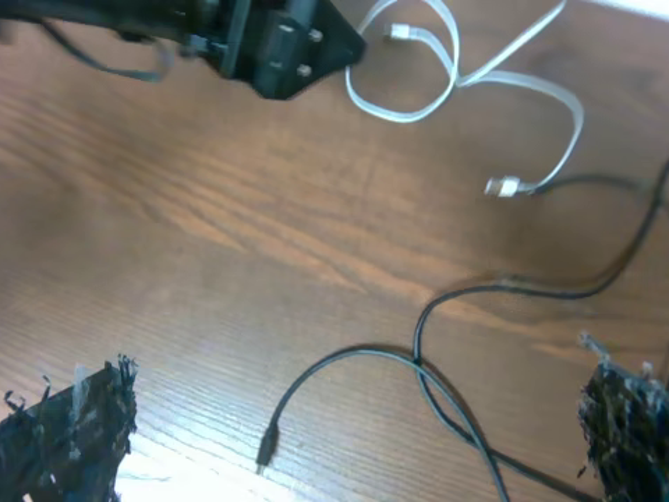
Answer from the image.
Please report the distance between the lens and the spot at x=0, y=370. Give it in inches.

Roughly 14.9 in from the viewpoint.

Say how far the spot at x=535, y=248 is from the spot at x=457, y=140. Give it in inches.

Close to 4.7 in.

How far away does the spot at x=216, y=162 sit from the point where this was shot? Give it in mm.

It's 414 mm away.

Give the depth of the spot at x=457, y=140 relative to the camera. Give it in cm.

It's about 40.8 cm away.

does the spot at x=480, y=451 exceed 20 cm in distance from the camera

yes

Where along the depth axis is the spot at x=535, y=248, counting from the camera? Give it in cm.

I'd say 37.9 cm.

